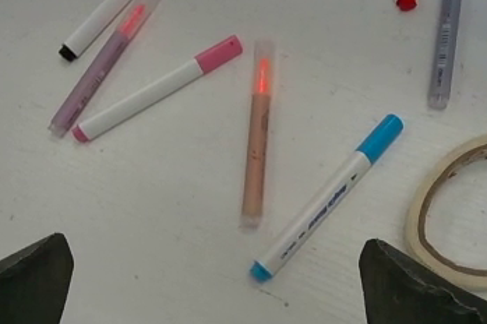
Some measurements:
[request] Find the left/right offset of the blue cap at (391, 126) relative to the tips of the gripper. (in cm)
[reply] Right by 9.3cm
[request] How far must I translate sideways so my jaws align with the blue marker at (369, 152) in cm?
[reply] Right by 8.0cm
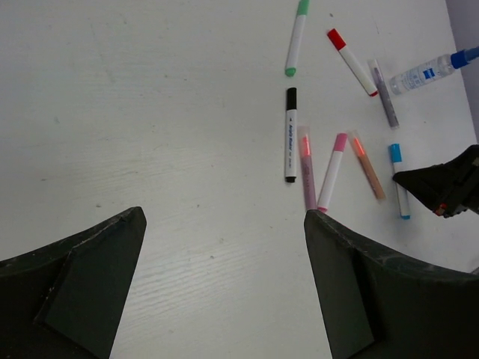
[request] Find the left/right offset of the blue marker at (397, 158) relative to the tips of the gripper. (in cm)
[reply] Right by 26.2cm
